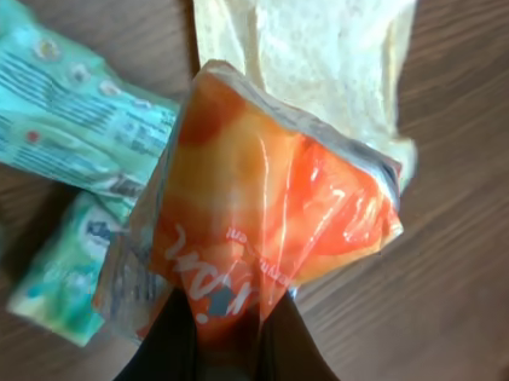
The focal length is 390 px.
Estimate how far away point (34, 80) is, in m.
0.182
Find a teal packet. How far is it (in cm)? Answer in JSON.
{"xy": [35, 108], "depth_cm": 18.7}
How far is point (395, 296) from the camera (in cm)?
30.2
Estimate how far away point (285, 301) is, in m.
0.074
